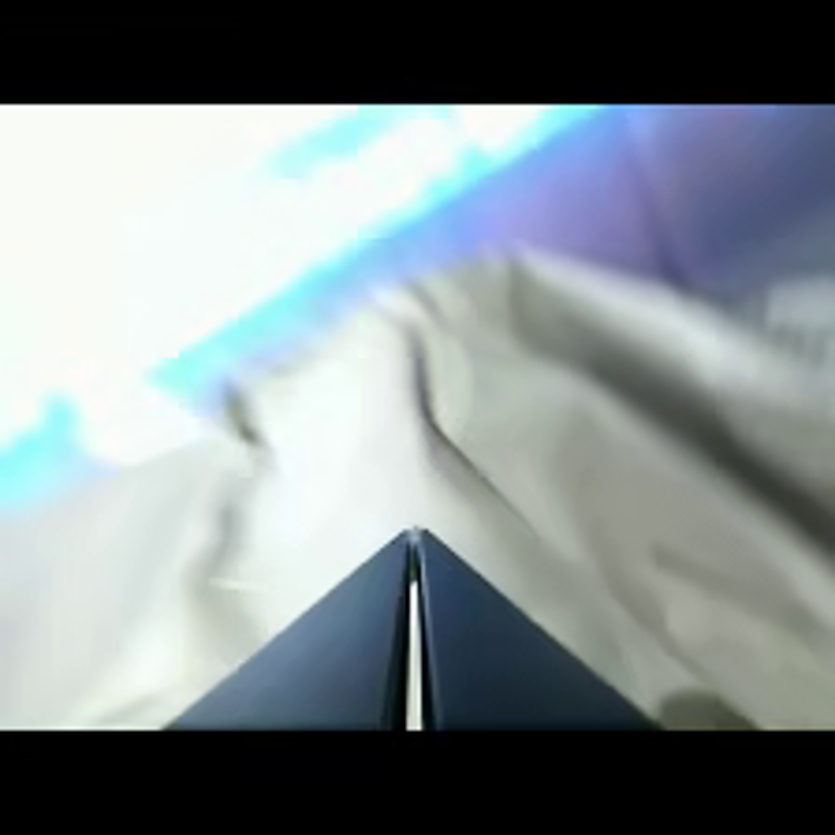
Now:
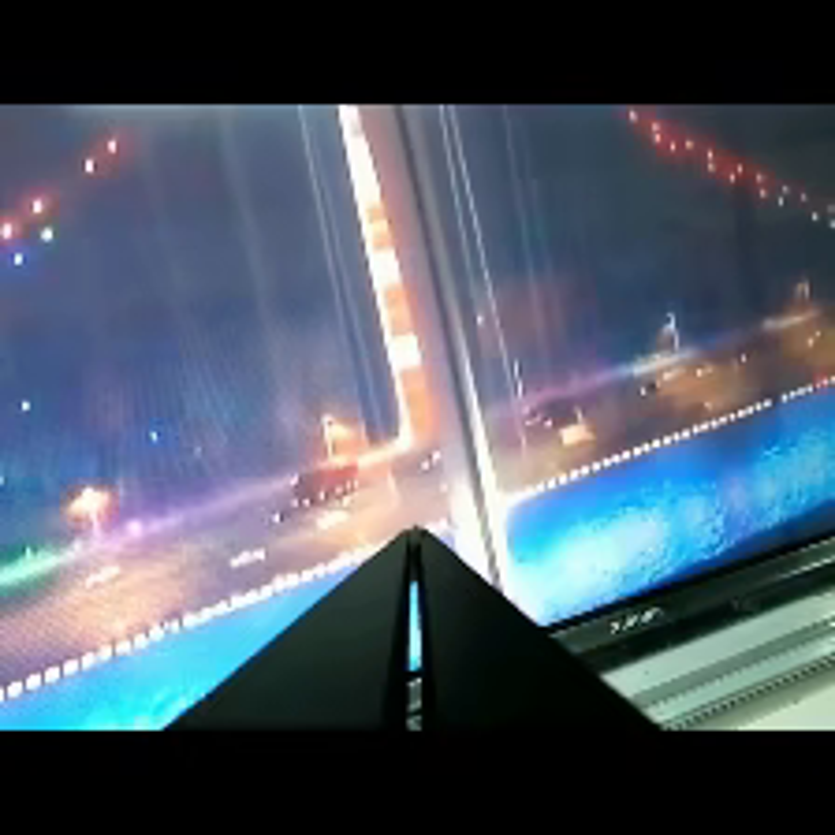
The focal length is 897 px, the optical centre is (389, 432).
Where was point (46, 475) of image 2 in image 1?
out of view
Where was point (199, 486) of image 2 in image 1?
out of view
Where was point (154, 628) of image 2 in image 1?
out of view
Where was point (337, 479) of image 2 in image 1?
out of view
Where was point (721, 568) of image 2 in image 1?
out of view
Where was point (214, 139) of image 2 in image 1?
out of view
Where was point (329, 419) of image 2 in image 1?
out of view
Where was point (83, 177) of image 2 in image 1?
out of view
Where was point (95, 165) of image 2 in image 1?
out of view
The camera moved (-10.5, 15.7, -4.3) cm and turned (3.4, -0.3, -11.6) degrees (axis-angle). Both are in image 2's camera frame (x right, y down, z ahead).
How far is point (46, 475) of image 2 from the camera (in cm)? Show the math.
Same point in image 1: out of view, so can't triangulate
Depth by eye ≈ 31.1 cm
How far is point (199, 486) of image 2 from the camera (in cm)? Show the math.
Same point in image 1: out of view, so can't triangulate
Depth by eye ≈ 33.1 cm
